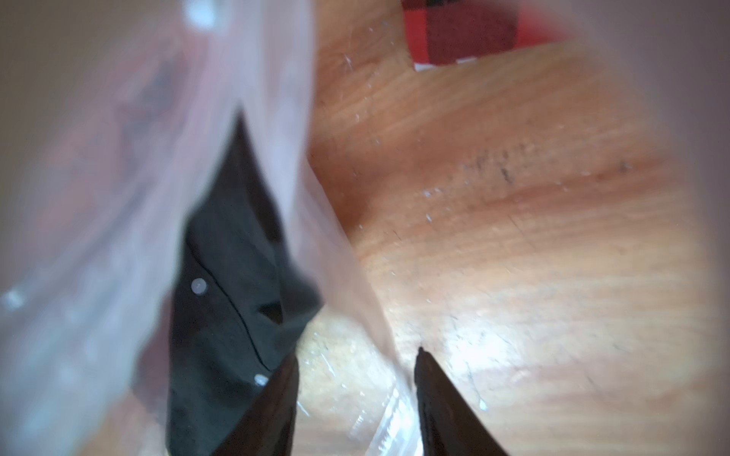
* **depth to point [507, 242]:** 5.8 inches
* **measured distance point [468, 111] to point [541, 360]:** 5.5 inches
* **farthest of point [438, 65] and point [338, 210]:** point [338, 210]
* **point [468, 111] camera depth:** 5.9 inches
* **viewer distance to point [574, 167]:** 5.2 inches
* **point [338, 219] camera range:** 7.5 inches
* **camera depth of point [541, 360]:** 5.7 inches
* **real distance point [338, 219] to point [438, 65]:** 4.4 inches
